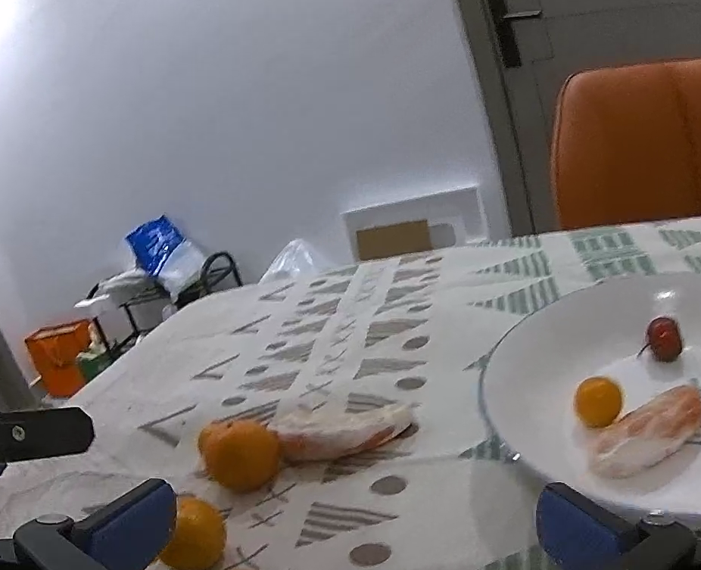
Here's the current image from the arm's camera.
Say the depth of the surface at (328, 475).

It's about 11.5 inches away.

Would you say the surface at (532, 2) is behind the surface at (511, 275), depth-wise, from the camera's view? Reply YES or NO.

YES

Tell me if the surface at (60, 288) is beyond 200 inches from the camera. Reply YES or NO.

NO

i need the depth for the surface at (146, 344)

Looks like 23.1 inches.

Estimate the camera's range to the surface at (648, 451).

Approximately 8.3 inches.

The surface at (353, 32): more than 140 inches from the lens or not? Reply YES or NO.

NO

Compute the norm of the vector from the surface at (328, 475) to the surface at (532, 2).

Around 63.5 inches.

